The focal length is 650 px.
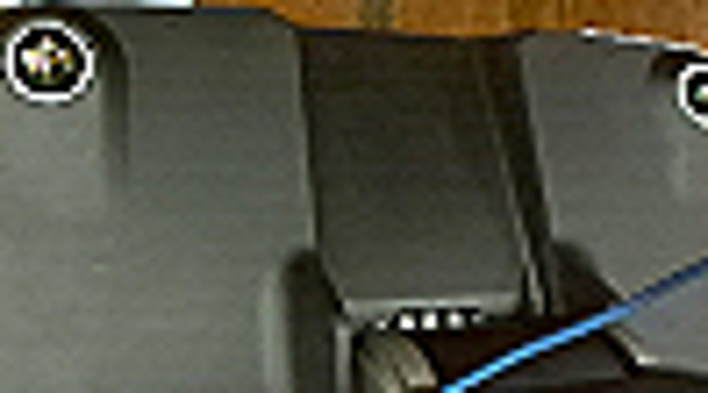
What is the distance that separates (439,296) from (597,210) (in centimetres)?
15.1

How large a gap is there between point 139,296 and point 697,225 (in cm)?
45.5

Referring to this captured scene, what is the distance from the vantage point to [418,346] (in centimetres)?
37.0

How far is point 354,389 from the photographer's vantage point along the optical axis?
383mm

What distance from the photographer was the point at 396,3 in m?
0.835

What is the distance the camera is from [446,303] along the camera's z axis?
48.3 centimetres

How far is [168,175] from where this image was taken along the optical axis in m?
0.416

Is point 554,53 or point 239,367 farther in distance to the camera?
point 554,53

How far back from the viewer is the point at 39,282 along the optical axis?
0.375 metres

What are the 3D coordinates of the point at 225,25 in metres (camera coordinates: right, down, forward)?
(-0.092, -0.122, 0.457)

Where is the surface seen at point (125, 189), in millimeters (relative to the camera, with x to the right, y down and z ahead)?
(-147, -5, 405)

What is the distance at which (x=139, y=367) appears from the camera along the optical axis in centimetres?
37.9

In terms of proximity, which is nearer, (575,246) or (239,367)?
(239,367)

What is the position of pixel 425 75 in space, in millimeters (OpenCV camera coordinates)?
(57, -100, 544)

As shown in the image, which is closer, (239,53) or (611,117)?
(239,53)

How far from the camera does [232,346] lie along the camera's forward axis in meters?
0.396

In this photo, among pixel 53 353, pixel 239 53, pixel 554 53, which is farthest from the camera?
pixel 554 53

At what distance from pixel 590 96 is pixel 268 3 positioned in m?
0.391

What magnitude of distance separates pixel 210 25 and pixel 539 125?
0.266m

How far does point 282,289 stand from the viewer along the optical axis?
41.4cm

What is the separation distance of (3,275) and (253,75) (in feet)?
0.686

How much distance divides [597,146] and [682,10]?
599 millimetres

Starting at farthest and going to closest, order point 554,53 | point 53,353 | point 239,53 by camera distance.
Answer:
point 554,53 > point 239,53 > point 53,353
